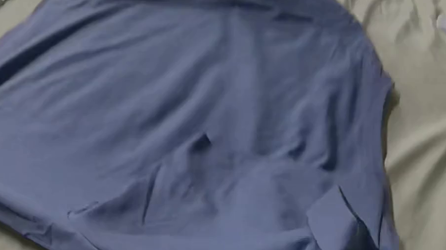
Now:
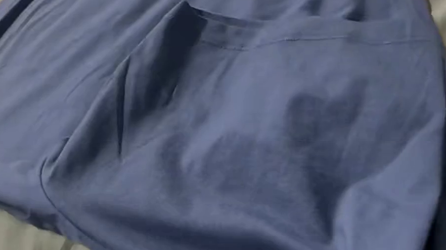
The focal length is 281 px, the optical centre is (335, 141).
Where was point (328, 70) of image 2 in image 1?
[301, 209]
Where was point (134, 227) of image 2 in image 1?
out of view
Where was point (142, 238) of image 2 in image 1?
out of view
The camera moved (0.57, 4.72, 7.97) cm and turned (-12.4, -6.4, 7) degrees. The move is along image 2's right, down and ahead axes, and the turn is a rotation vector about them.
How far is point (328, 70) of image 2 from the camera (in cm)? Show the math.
Same point in image 1: (301, 209)
Lens distortion: small
With the camera's turn undone = (301, 209) rotated by (12.4, 6.4, -7) degrees = (338, 148)
Disparity in y = 148 - 70 = 78 px
Pixels from centre = 148 - 141 = 7 px
Depth = (focal length * move down - pixels from centre * move ahead) / disparity = (281 * 4.72 - 7 * 7.97) / 78 = (1326.32 - 55.79) / 78 = 1270.53 / 78 = 16.3 cm
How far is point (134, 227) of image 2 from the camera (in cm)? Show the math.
Same point in image 1: out of view, so can't triangulate
Depth ~ 11.5 cm
